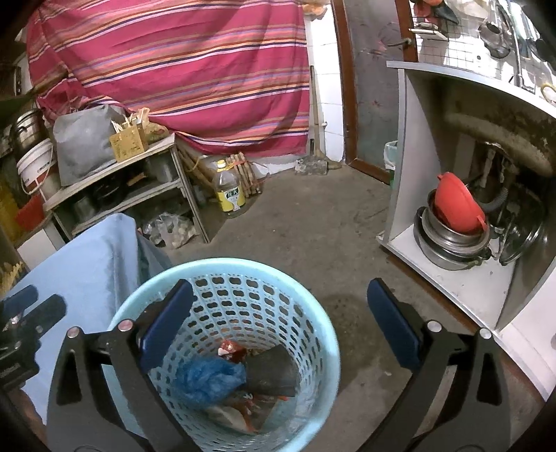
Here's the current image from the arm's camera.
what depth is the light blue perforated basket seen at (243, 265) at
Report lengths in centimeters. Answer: 25.0 centimeters
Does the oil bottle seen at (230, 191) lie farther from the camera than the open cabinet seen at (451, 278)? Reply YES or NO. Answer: YES
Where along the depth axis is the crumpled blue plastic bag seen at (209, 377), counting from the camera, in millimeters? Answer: 225 millimeters
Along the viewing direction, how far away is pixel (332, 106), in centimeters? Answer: 143.3 centimeters
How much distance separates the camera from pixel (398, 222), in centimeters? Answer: 69.2 centimeters
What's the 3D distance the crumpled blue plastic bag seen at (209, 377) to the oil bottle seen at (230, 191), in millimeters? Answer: 1031 millimeters
